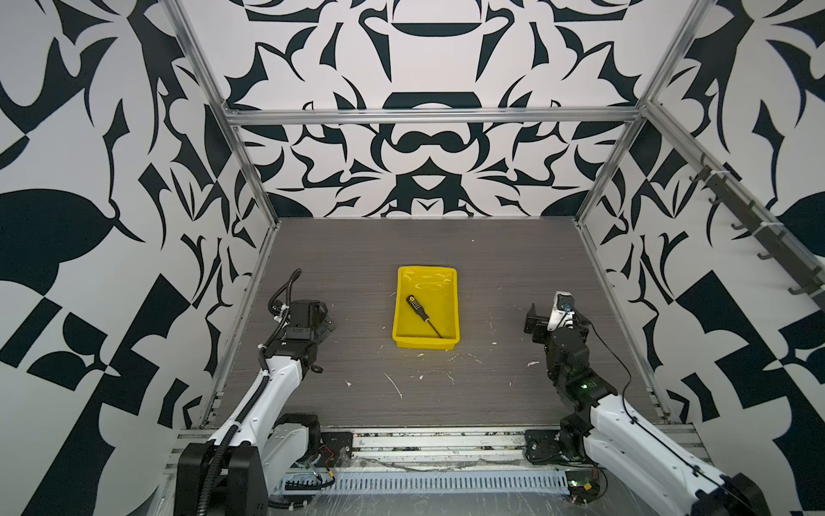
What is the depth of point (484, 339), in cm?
93.0
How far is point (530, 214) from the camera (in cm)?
127.5
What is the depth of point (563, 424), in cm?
68.7
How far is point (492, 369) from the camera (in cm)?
87.9
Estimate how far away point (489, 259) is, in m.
1.114
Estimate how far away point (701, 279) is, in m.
0.760
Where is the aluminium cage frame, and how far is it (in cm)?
(738, 190), 65.9 cm
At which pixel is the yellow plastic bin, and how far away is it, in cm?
(426, 316), 95.9 cm
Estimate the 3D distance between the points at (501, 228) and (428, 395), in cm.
67.6
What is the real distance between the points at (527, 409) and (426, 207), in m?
0.752
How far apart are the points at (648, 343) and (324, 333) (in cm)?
90.8
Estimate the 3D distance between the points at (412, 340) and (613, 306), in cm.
66.8
